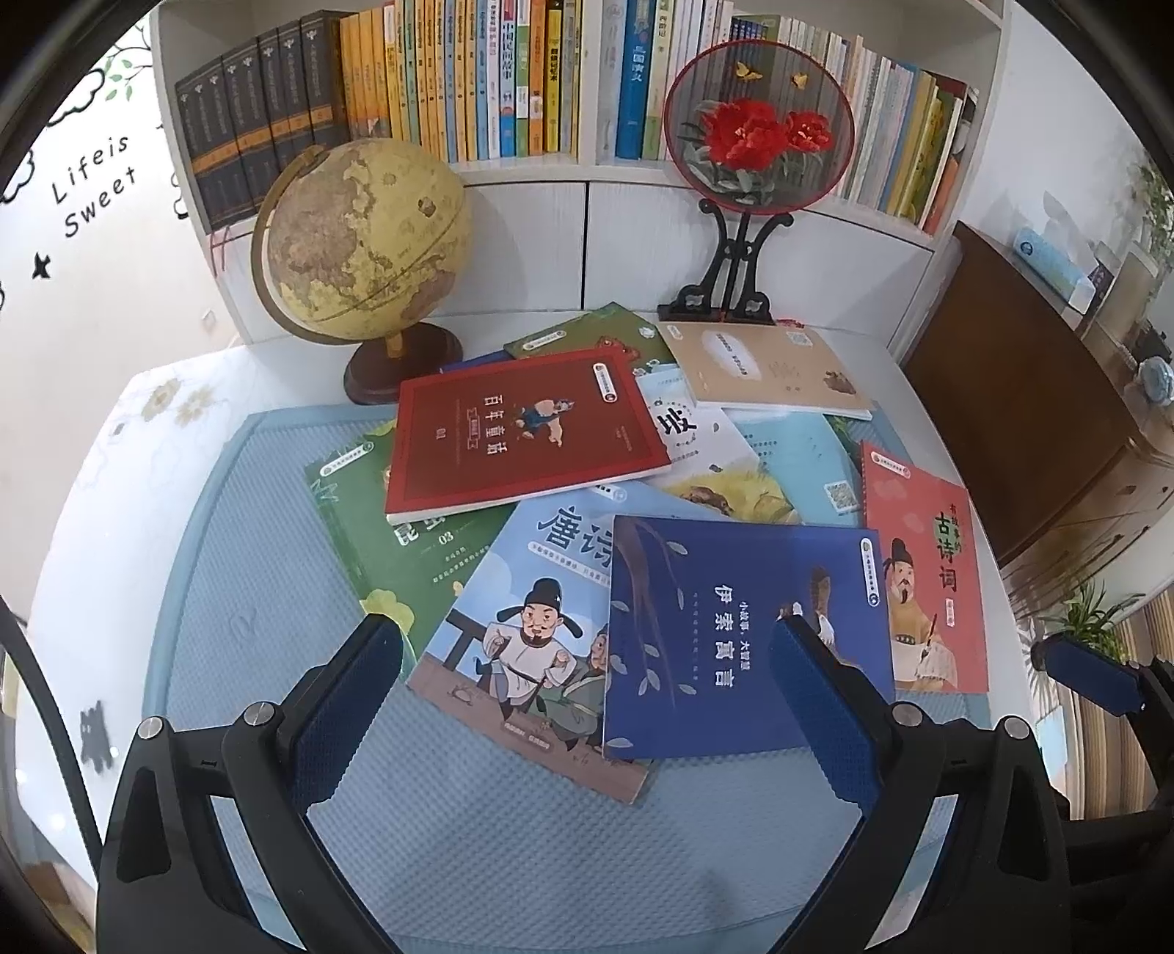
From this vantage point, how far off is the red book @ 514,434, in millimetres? That's 379 millimetres.
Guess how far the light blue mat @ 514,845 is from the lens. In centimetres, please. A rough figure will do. Approximately 22 centimetres.
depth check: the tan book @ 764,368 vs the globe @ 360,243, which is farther Farther: the tan book
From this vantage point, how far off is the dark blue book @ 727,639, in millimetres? Somewhere near 284 millimetres.
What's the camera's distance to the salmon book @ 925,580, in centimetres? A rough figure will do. 32 centimetres or so.
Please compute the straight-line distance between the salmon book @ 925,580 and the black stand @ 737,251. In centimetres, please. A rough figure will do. The distance is about 40 centimetres.
